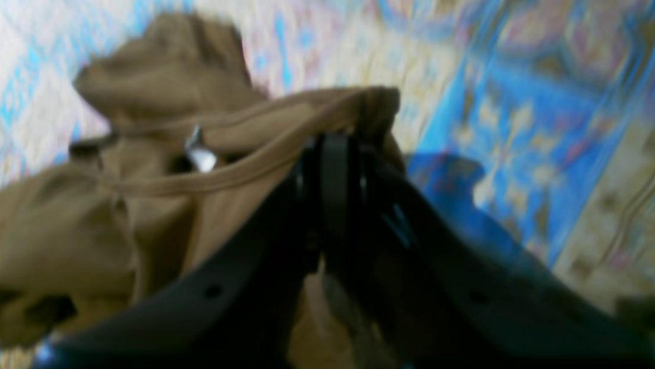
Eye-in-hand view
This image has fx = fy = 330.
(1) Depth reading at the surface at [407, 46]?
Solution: Roughly 212 mm.
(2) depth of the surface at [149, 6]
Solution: Roughly 338 mm.
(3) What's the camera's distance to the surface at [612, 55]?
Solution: Roughly 163 mm.
